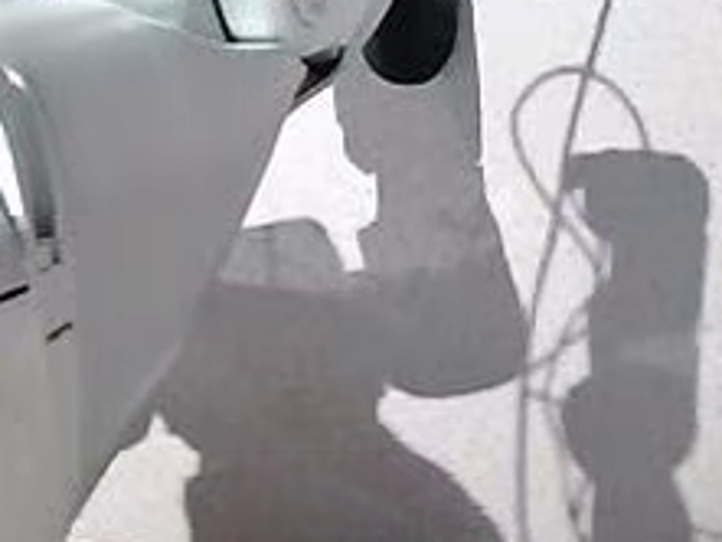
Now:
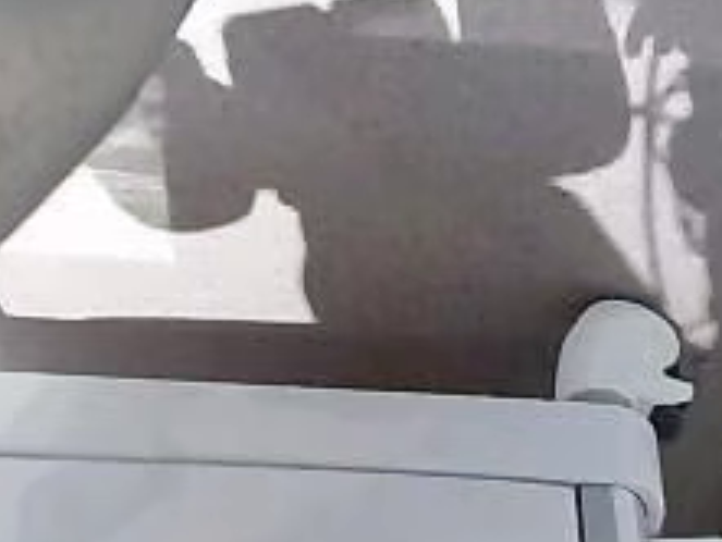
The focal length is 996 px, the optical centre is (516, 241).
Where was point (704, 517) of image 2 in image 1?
out of view
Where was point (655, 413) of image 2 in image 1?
out of view
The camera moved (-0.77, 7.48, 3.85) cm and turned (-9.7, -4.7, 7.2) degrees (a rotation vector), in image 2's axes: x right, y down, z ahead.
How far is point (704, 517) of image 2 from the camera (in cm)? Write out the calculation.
Same point in image 1: out of view, so can't triangulate
Estimated depth ≈ 87.1 cm
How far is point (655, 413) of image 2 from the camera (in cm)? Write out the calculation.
Same point in image 1: out of view, so can't triangulate
Estimated depth ≈ 78.0 cm
